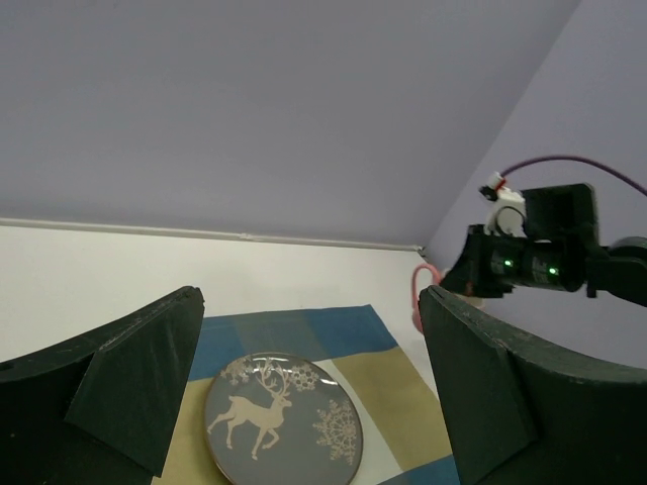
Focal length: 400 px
| gap fingertips the grey plate at [281, 423] | 42.0 centimetres. |
